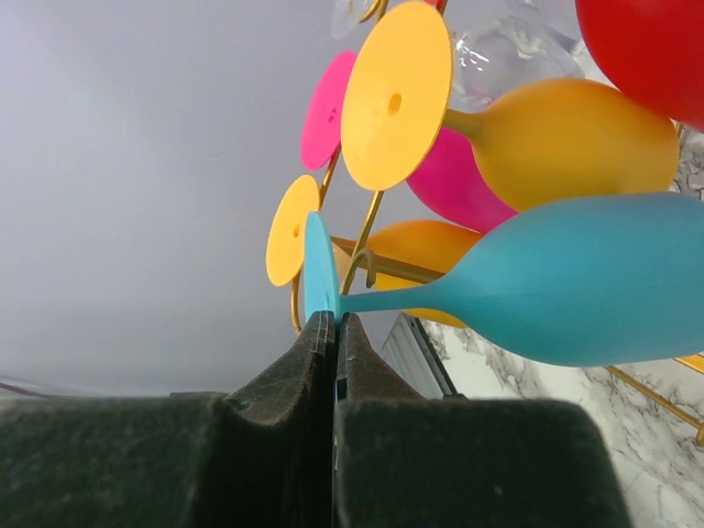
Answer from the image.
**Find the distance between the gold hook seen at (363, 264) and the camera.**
9.5 inches

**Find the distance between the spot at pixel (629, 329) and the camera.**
5.6 inches

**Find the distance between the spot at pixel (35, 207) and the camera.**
22.2 inches

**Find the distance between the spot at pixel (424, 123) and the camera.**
6.3 inches

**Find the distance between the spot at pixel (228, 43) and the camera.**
20.5 inches

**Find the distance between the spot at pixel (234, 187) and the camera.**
24.1 inches

